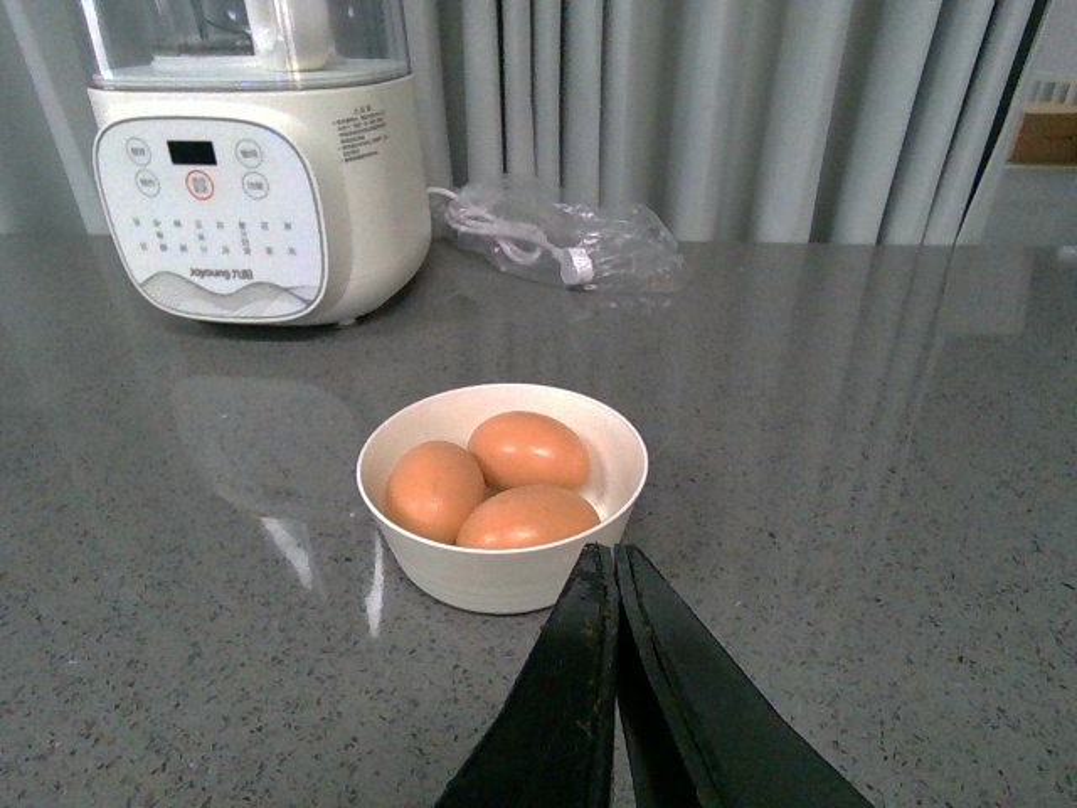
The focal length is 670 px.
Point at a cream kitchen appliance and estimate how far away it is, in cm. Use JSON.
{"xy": [259, 152], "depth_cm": 40.3}
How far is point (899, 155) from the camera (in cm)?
65.6
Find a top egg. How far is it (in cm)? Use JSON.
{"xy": [522, 446], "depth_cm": 29.4}
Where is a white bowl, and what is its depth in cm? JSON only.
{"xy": [492, 581], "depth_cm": 23.8}
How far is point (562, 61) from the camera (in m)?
0.624
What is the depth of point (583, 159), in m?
0.666
